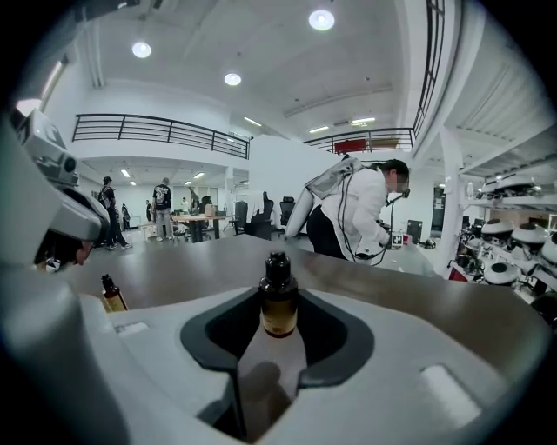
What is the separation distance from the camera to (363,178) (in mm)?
638

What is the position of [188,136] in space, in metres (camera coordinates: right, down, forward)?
(-2.905, -2.842, 3.176)

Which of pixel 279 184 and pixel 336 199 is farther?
pixel 279 184

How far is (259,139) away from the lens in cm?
422.8

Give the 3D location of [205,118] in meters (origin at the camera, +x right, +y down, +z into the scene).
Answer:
(-2.618, -3.768, 3.491)

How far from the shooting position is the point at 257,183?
450.1cm

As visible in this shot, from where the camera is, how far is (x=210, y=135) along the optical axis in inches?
144.47

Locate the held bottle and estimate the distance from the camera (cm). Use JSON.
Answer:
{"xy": [279, 299], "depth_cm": 9.6}

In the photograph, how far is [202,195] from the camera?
6581 millimetres

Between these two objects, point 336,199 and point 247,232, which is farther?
point 247,232

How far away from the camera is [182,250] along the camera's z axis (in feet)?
1.386

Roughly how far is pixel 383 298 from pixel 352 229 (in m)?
0.569

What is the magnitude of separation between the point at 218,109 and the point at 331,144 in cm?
458.9

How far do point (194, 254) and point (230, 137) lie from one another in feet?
17.483

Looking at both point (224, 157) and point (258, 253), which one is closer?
point (258, 253)

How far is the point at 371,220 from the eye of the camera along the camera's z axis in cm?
60.5

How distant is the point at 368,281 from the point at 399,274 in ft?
0.396

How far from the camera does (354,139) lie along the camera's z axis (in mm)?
3981
